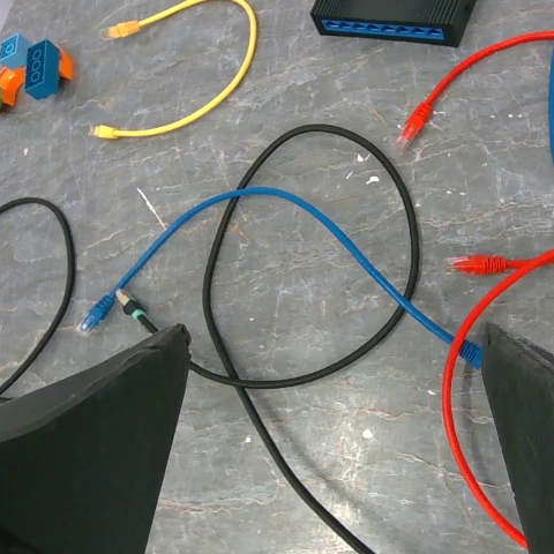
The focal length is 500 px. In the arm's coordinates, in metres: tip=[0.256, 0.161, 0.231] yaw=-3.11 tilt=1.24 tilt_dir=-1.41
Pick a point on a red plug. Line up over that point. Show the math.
Red plug: pixel (420, 115)
Going straight down, the gripper lands at: (447, 399)
Error right in the image ≈ -0.006 m
Error up in the image ≈ 0.227 m
Image right, in the arm's axes = (cos(yaw), sin(yaw)) = (cos(-3.11), sin(-3.11)) = (-1.000, -0.032)
Image up, in the arm's axes = (-sin(yaw), cos(yaw)) = (0.032, -1.000)
Move = error right * image right + error up * image up = -0.006 * (-1.000, -0.032) + 0.227 * (0.032, -1.000) = (0.013, -0.227) m
New position = tip + move = (0.256, 0.161) + (0.013, -0.227) = (0.269, -0.066) m
Distance to move = sqrt(0.013^2 + (-0.227)^2) = 0.227 m
Lined up already (within 0.02 m)? 0.227 >= 0.02, so no
